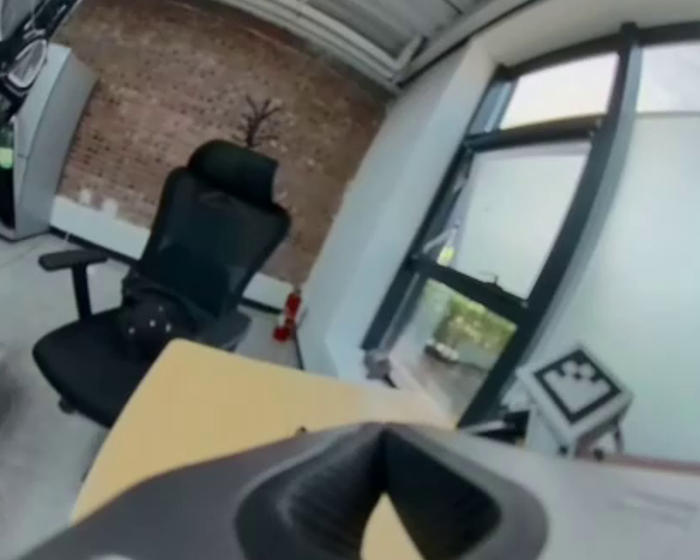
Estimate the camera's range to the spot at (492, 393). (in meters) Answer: 0.749 meters.
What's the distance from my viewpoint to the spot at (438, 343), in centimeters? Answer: 139.0 centimeters.
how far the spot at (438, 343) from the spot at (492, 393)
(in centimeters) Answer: 64.2 centimeters.
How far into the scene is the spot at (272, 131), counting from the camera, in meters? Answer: 2.182 meters.
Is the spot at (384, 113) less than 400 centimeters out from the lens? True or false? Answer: True.
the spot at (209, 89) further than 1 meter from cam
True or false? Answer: True.
